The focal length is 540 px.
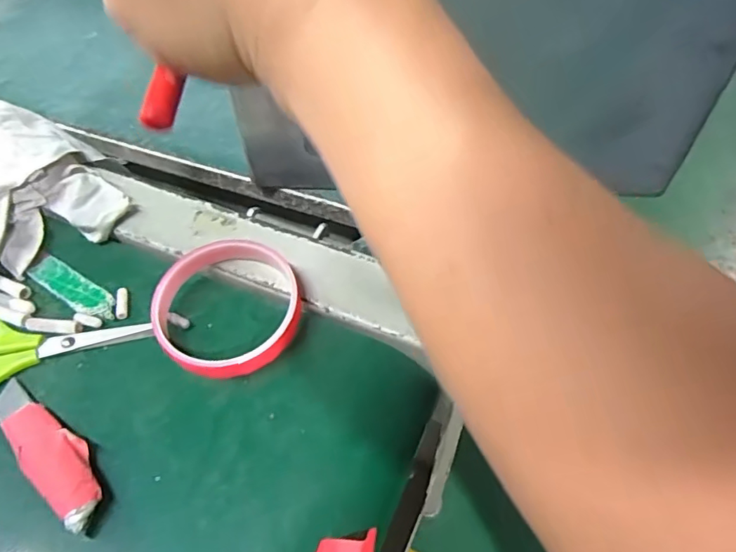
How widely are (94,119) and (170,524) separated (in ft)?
1.192

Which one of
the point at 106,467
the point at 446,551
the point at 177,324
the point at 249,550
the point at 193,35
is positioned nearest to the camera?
the point at 193,35

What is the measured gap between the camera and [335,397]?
0.957 ft

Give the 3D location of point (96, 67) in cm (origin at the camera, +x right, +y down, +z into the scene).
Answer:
(-26.5, -20.4, 52.3)

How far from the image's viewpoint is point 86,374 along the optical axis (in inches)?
12.13

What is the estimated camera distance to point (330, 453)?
0.904ft

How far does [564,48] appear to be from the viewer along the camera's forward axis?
1.009ft

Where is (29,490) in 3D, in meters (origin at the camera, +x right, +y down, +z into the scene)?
(-0.175, 0.111, 0.277)

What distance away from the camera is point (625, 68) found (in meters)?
0.314

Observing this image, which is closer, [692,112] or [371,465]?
[371,465]

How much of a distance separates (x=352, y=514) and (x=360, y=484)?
1.4cm

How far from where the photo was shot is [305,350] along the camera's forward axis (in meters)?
0.309

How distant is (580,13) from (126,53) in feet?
1.448

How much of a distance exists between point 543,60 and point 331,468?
0.845 ft

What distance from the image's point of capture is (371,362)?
30.3 cm

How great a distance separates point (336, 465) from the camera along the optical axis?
0.273 m

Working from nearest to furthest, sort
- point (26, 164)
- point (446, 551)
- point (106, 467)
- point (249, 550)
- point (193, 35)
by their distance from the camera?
point (193, 35) → point (249, 550) → point (106, 467) → point (26, 164) → point (446, 551)

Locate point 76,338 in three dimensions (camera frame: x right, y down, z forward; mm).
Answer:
(-174, 38, 319)

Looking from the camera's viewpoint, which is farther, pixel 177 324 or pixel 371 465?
pixel 177 324

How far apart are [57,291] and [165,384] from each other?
0.109 meters

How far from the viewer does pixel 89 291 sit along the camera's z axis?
1.117 ft

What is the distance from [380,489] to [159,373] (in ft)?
0.458
